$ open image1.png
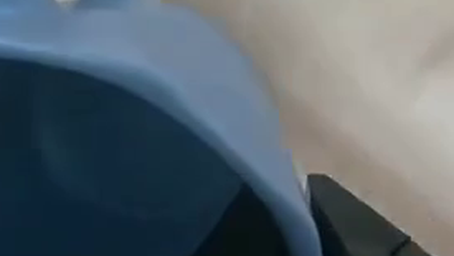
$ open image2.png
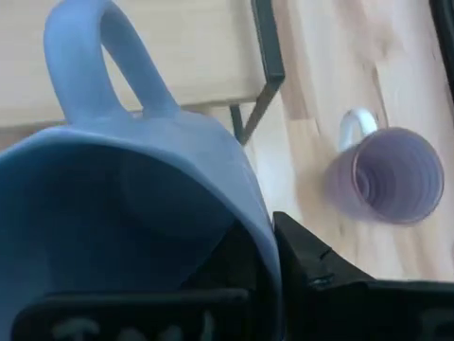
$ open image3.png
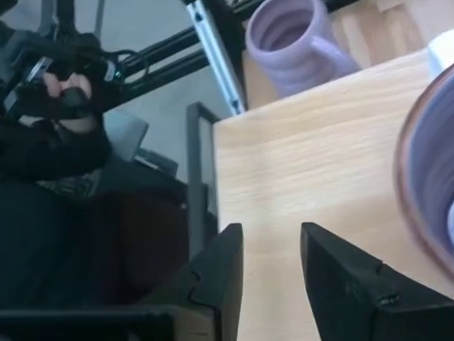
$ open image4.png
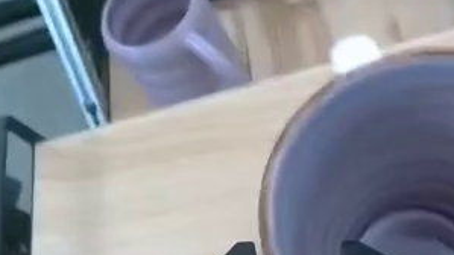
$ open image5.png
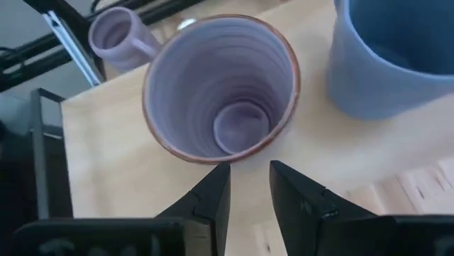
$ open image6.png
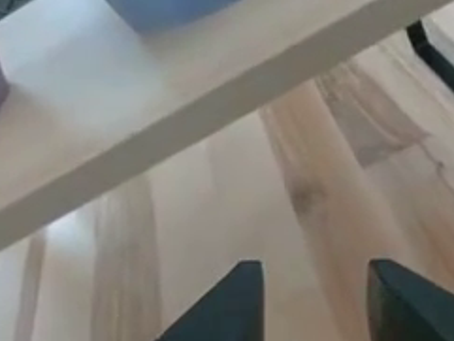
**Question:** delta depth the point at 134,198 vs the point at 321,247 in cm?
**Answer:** Estimated 11.9 cm.

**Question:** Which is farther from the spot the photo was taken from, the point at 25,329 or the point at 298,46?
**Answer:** The point at 25,329, I'd say.

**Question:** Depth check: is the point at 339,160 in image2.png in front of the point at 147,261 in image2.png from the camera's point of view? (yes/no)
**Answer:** no

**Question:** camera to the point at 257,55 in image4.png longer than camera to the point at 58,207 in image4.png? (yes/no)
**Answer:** yes

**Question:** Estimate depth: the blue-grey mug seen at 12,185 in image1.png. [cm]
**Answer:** The blue-grey mug seen at 12,185 in image1.png sits about 13.9 cm away.

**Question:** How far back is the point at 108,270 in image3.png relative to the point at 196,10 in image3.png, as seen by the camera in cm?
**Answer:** 33.5 cm behind.

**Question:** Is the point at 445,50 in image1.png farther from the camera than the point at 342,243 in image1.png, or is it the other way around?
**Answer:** The point at 445,50 in image1.png is further.

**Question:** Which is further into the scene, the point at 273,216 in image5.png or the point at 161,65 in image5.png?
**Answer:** The point at 273,216 in image5.png.

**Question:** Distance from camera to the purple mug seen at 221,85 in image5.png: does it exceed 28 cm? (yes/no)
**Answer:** no

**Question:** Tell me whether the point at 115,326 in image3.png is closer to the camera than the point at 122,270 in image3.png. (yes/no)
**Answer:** yes

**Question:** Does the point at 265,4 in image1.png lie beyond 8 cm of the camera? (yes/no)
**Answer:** yes

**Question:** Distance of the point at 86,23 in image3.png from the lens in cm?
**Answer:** Its depth is about 246.1 cm.

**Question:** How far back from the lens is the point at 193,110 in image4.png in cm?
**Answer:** It's about 27.2 cm away.

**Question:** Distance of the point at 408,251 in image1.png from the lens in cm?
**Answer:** Roughly 7.3 cm.

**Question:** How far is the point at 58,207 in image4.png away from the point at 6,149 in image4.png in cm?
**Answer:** Looks like 4.1 cm.

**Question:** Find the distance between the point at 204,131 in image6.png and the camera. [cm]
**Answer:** Its depth is about 17.2 cm.

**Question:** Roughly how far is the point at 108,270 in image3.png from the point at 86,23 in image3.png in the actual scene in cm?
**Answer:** 226.4 cm or so.

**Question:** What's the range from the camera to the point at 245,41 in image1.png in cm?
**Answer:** Close to 16.4 cm.

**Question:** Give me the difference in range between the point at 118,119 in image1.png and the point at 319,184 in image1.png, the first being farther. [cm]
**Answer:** My estimate is 4.7 cm.

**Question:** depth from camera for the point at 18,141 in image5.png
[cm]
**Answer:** Depth: 69.1 cm.

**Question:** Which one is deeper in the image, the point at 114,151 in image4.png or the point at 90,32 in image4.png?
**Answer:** The point at 90,32 in image4.png, it's more distant.

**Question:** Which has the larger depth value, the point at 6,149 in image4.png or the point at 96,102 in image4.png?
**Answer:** Looks like the point at 96,102 in image4.png.

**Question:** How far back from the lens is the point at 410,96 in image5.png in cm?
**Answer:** Estimated at 12.6 cm.

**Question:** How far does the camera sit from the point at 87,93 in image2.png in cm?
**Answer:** The camera is 8.1 cm from the point at 87,93 in image2.png.

